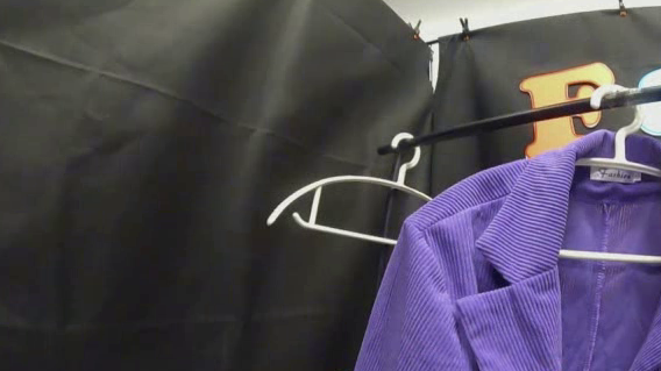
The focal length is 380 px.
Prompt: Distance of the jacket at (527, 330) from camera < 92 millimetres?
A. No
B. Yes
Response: A. No

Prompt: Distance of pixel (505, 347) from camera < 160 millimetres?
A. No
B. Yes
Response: A. No

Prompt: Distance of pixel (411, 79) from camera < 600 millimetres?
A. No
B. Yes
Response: A. No

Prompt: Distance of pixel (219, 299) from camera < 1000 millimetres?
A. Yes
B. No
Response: A. Yes

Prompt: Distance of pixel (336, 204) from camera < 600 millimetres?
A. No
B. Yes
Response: A. No

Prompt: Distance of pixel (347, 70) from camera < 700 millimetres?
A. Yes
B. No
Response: B. No

